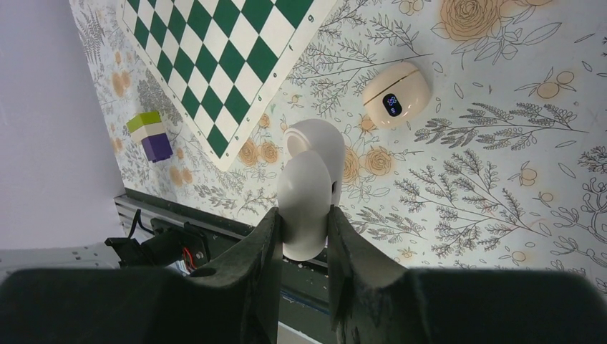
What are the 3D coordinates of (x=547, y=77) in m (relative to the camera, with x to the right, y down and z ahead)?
(0.160, -0.065, 0.204)

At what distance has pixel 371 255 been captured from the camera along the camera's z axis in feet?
0.29

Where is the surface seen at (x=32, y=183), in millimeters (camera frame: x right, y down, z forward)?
(-598, 18, 668)

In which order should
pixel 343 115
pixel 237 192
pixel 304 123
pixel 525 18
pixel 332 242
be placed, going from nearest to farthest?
pixel 332 242 < pixel 304 123 < pixel 525 18 < pixel 343 115 < pixel 237 192

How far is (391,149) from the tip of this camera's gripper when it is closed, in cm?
16.5

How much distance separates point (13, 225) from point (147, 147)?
0.40 metres

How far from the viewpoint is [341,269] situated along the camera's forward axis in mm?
87

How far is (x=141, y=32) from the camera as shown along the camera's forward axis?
0.48m

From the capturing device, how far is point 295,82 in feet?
1.08

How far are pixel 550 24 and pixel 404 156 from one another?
0.443 ft

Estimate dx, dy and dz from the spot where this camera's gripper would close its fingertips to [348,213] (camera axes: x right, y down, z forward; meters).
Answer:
(0.047, 0.023, 0.192)

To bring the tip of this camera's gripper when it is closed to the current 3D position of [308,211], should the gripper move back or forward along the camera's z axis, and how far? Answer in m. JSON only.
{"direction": "back", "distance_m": 0.022}

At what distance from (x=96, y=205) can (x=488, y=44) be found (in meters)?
0.87

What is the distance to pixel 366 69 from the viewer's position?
27.8cm

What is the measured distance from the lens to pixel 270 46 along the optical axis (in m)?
0.34

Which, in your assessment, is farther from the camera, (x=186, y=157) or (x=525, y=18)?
(x=186, y=157)

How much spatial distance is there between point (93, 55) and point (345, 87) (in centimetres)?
59.3

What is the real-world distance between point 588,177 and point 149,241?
24.31 inches

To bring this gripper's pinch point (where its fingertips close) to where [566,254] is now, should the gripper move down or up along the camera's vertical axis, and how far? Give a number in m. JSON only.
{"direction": "down", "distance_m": 0.040}

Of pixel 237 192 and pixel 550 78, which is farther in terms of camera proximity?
pixel 237 192

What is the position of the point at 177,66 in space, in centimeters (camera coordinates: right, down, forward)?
(-18.8, -15.9, 45.0)

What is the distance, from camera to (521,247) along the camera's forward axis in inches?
9.63

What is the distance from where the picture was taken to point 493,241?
0.26m

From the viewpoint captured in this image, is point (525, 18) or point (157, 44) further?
point (157, 44)

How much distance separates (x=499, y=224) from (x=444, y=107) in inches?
4.15

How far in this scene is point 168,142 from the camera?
0.54 meters

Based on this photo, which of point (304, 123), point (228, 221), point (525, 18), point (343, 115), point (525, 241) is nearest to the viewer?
point (304, 123)
